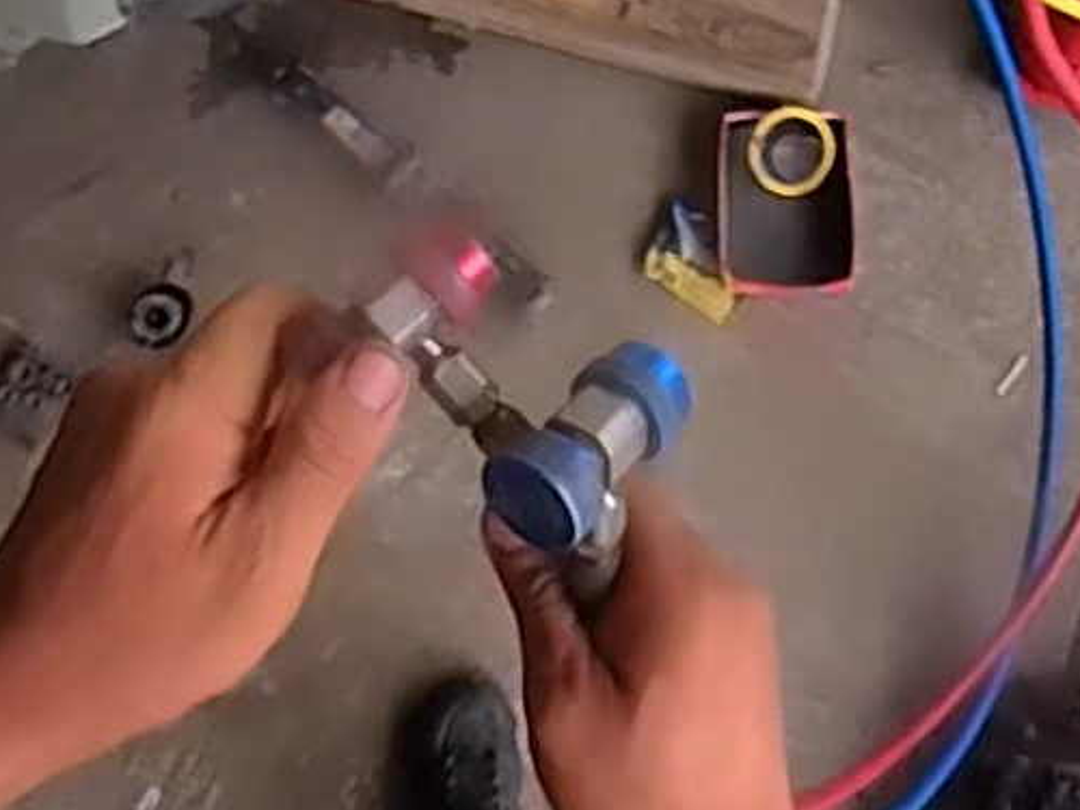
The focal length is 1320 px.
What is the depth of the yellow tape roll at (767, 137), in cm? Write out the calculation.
Edges: (791, 104), (791, 198)
True size ~ 10.6 cm
Apparent size = 198 - 104 = 94 px
Depth = focal length * true size / apparent size = 1320 * 10.6 / 94 = 148.9 cm
